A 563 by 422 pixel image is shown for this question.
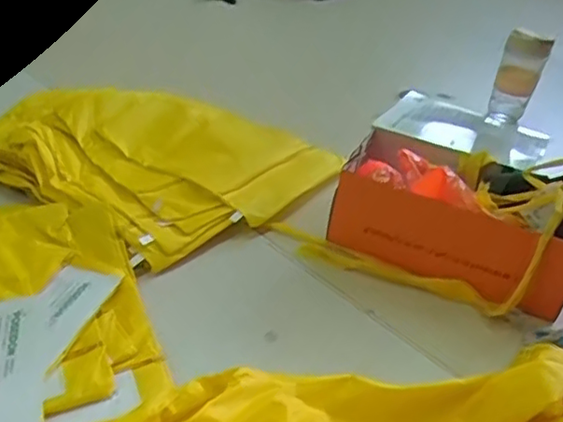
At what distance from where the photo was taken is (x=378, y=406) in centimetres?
59.0

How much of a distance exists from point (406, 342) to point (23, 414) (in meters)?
0.405

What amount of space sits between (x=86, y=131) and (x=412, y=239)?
505 mm

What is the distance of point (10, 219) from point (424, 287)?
0.518m

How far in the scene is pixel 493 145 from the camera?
1.261 meters

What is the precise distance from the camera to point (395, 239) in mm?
797

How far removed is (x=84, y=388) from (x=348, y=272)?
0.367 metres

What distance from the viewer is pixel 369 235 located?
2.655 ft

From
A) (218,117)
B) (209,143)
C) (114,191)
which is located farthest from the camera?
(218,117)

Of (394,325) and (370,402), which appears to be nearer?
(370,402)

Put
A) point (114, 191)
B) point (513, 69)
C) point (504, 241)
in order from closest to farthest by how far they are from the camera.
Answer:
1. point (504, 241)
2. point (114, 191)
3. point (513, 69)

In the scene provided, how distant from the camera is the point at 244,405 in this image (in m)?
0.539

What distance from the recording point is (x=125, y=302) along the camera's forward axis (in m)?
0.674

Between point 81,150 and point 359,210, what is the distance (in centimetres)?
41.3

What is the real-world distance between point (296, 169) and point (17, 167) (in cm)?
41.3

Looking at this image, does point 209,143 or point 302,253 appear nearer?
point 302,253

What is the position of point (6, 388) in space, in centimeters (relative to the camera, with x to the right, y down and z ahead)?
(-24.3, 15.7, 55.6)

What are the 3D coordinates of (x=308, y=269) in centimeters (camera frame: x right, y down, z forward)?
(3.5, 7.4, 79.7)

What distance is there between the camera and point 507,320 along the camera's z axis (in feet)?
2.498

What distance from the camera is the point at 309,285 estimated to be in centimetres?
78.0

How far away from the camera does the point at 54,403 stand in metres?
0.552

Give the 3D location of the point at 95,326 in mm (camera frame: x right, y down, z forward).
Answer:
(-188, 117, 635)

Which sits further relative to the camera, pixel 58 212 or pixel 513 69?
pixel 513 69
